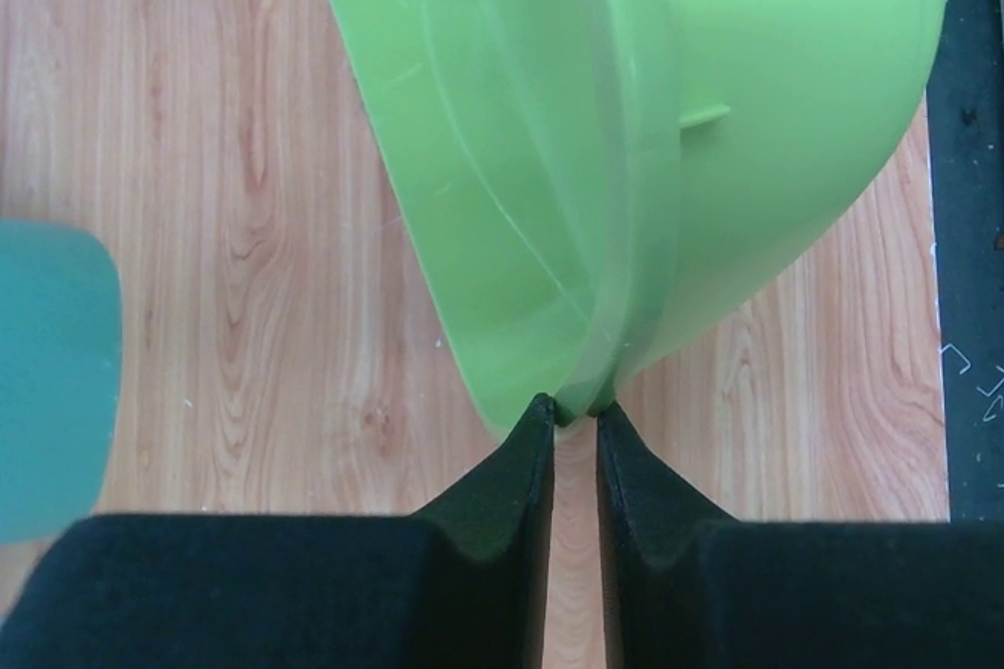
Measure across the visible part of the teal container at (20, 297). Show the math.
Physical span ~ 18.9 cm
Opposite edges: (19, 222), (19, 539)
Span in the image = 539 - 222 = 317 px
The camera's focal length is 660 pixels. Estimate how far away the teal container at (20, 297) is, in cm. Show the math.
Depth = focal length * physical span / span in the image = 660 * 18.9 / 317 = 39.4 cm
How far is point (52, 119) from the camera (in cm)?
44.7
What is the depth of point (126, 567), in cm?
3.2
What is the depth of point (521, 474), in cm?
9.7
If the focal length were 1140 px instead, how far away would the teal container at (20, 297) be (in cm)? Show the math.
Depth = focal length * physical span / span in the image = 1140 * 18.9 / 317 = 68.0 cm
